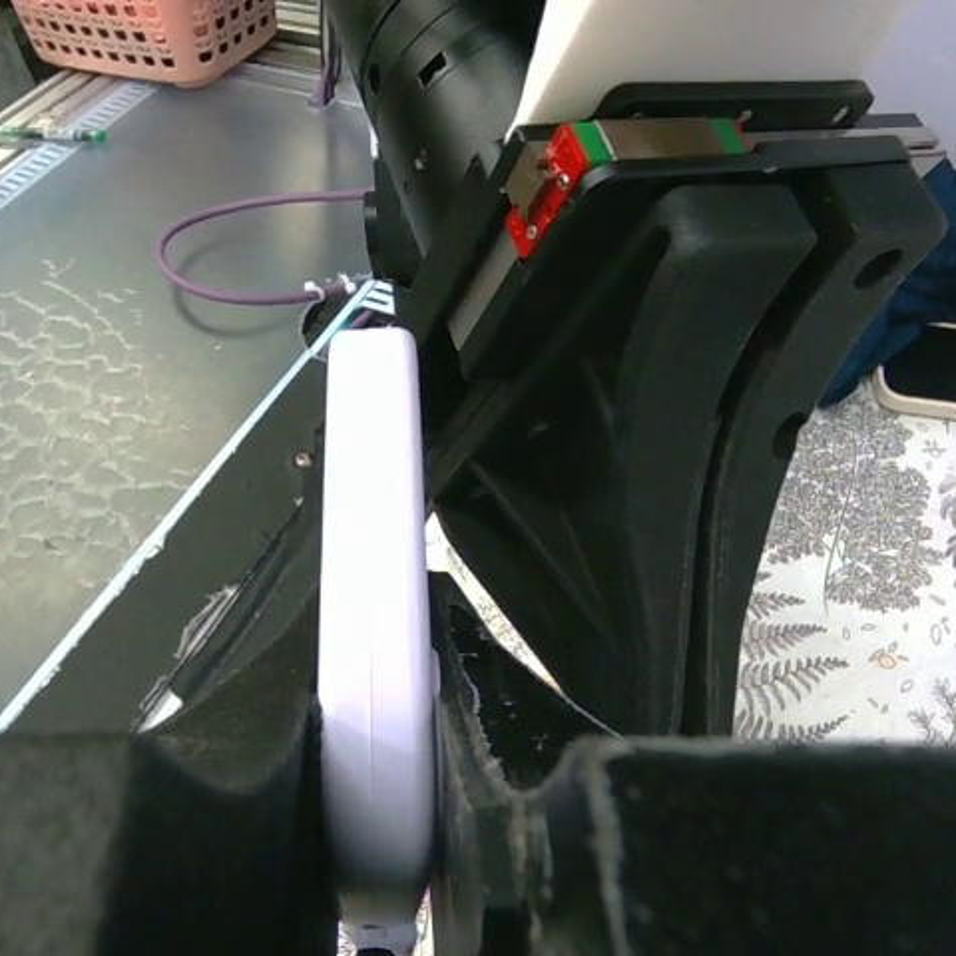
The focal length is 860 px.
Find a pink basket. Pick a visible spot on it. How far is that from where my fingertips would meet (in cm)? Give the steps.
Where the fingertips would meet: pixel (387, 594), depth ≈ 14.9 cm
Pink basket: pixel (176, 40), depth ≈ 78.2 cm
Forward = object depth - fingertip depth = 78.2 - 14.9 = 63.3 cm
Right of the fingertips ≈ -19.7 cm
Down from the fingertips ≈ -42.7 cm
Straight-line distance = √(forward² + right² + down²) = √(63.3² + (-19.7)² + (-42.7)²) = 78.9 cm
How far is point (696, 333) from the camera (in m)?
0.121
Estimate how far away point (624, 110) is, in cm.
11.5
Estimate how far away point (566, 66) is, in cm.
10.9
